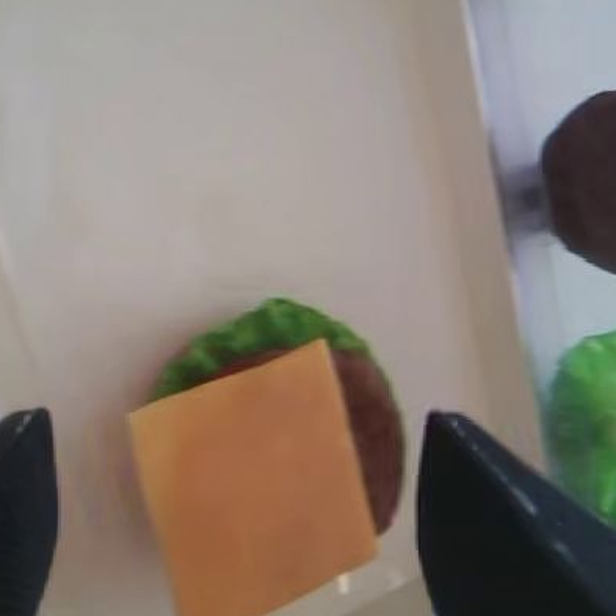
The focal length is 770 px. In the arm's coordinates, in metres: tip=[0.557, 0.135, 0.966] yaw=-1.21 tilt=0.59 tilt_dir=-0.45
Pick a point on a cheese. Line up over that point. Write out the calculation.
Cheese: pixel (243, 456)
Going straight down, the gripper lands at: (16, 348)
Gap right in the image ≈ 0.070 m
Gap up in the image ≈ -0.037 m
Image right, in the arm's axes = (cos(yaw), sin(yaw)) = (cos(-1.21), sin(-1.21)) = (0.353, -0.936)
Image up, in the arm's axes = (-sin(yaw), cos(yaw)) = (0.936, 0.353)
Move = gap right * image right + gap up * image up = 0.070 * (0.353, -0.936) + (-0.037) * (0.936, 0.353) = (-0.010, -0.079) m
Goal = tip + move = (0.557, 0.135) + (-0.010, -0.079) = (0.547, 0.056) m
Distance to move = sqrt((-0.010)^2 + (-0.079)^2) = 0.080 m
Lined up to begin with (within 0.02 m)? 0.080 >= 0.02, so no
